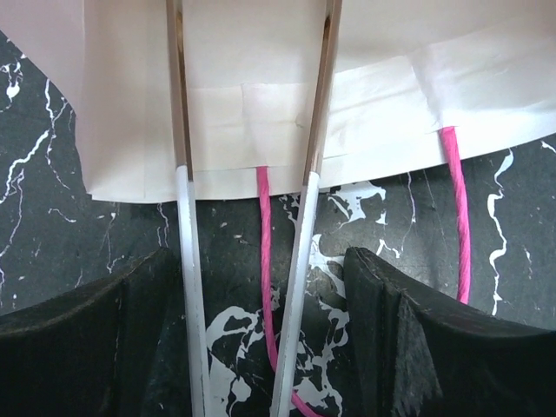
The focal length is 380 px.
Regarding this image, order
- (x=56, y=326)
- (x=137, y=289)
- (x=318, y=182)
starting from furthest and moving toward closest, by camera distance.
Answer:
(x=318, y=182) → (x=137, y=289) → (x=56, y=326)

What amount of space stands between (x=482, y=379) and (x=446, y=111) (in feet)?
0.40

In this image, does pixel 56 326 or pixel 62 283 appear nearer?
pixel 56 326

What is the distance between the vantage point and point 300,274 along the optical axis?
0.448 feet

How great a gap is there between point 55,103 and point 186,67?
6.6 centimetres

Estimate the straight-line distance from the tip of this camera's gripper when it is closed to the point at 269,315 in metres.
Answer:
0.02

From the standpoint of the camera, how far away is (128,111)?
0.15 metres

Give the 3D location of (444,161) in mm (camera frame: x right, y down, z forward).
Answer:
(64, -18, 144)

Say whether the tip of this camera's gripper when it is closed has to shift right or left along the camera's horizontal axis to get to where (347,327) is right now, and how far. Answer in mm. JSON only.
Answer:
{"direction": "right", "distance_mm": 29}

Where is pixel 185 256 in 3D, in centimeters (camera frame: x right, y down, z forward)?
(-3.4, 1.8, 13.8)

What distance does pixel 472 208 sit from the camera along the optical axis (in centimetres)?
15.8

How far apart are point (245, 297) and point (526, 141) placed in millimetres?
121

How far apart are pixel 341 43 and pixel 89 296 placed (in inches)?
5.14

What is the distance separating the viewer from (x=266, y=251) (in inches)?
5.98

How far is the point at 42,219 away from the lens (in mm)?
160

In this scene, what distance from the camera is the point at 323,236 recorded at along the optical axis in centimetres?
15.7

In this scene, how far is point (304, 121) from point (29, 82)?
130 mm

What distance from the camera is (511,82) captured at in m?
0.14

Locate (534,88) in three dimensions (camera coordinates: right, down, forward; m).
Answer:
(0.092, -0.043, 0.134)

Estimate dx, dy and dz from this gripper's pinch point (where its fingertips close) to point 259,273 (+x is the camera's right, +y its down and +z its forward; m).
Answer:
(0.000, 0.008, 0.004)

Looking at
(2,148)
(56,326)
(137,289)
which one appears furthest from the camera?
(2,148)

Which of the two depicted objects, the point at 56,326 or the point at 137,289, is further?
the point at 137,289

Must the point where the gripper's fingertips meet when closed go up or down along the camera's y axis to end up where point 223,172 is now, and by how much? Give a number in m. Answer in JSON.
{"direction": "up", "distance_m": 0.034}

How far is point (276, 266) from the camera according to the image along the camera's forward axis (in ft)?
0.51

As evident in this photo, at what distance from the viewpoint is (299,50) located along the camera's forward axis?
164 mm

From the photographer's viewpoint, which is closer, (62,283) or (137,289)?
(137,289)

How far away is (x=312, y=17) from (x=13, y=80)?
142 mm
